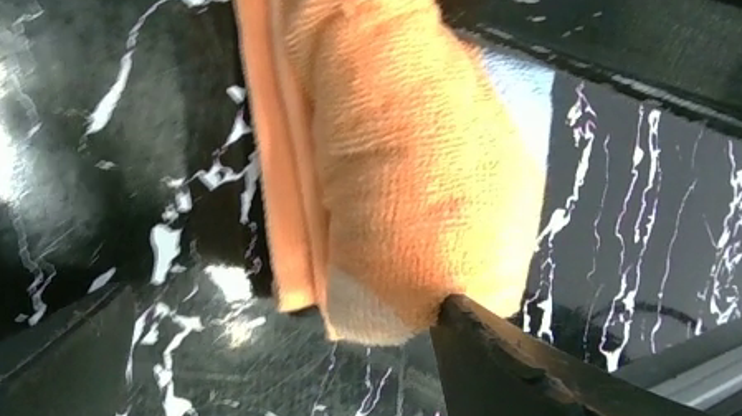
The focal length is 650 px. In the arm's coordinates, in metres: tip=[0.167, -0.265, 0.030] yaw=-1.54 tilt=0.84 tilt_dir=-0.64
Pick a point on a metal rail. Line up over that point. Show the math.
Metal rail: at (731, 360)
Going straight down, the gripper lands at: (226, 280)
Error right in the picture ≈ 0.354 m
Error up in the picture ≈ -0.119 m
Picture right, in the arm's axes = (cos(yaw), sin(yaw)) = (cos(-1.54), sin(-1.54)) = (0.031, -1.000)
Picture up, in the arm's axes = (-sin(yaw), cos(yaw)) = (1.000, 0.031)
Move = error right × picture right + error up × picture up = 0.354 × (0.031, -1.000) + (-0.119) × (1.000, 0.031) = (-0.108, -0.358) m
Goal = tip + move = (0.167, -0.265) + (-0.108, -0.358) = (0.059, -0.623) m
Distance to move = √((-0.108)² + (-0.358)²) = 0.374 m
Lined up before moving (within 0.02 m)? 0.374 ≥ 0.02, so no
